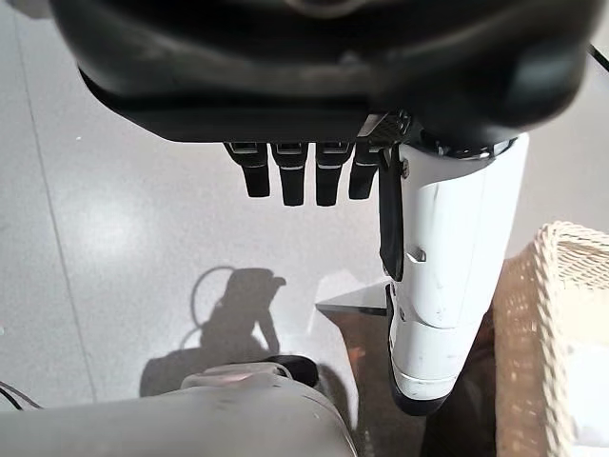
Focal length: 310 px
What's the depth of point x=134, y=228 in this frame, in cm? about 58.7 cm
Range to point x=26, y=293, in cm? about 51.4 cm
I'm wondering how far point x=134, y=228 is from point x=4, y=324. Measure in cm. about 24.2 cm
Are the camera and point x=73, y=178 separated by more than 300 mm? yes
